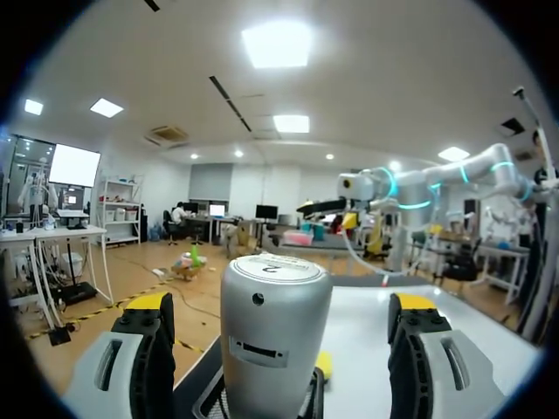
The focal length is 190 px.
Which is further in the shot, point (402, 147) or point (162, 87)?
point (402, 147)

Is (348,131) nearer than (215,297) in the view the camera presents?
No

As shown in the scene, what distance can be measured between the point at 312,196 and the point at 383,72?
3.668 meters

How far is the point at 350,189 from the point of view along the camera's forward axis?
0.442 m

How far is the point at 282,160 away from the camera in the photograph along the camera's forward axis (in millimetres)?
4887

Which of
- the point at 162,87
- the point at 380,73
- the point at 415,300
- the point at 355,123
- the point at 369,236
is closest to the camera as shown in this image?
the point at 415,300

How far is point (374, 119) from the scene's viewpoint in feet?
8.196

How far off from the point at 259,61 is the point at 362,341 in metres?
2.227

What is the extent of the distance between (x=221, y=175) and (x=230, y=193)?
0.590 m

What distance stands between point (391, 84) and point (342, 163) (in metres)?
3.210

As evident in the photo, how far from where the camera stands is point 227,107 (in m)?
2.525

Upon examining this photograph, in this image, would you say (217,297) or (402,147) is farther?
(402,147)

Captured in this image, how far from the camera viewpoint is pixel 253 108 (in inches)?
101.85

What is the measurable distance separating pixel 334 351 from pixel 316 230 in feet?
5.429

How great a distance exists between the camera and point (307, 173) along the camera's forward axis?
488.6 centimetres

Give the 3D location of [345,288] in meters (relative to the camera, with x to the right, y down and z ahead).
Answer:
(0.199, 0.234, 0.543)

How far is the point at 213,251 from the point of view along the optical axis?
3.953 m

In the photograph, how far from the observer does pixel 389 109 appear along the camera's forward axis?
211.8 cm

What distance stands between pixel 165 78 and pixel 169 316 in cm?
278.4

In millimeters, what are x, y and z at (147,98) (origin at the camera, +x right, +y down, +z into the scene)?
(-2119, -1829, 1829)

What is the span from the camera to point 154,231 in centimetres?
418.2

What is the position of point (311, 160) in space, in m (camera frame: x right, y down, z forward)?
(0.730, -1.481, 4.730)

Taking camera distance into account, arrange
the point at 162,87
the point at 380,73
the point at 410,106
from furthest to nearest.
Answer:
the point at 410,106 > the point at 162,87 > the point at 380,73
